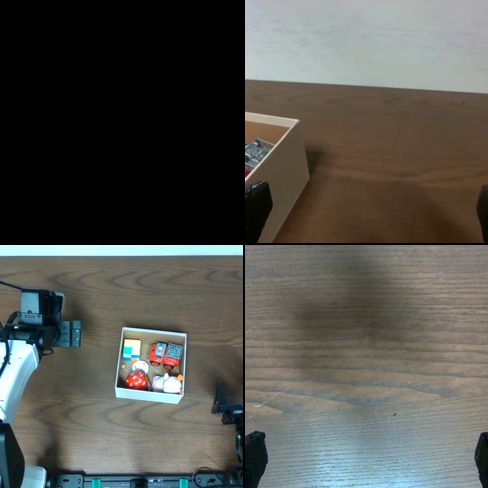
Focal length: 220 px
Q1. Horizontal alignment with the container at 289,158 requires moving which way, left or right?
A1. left

Q2. How much more forward travel do the fingers need to be level with the container at 289,158?
A2. 5.6 in

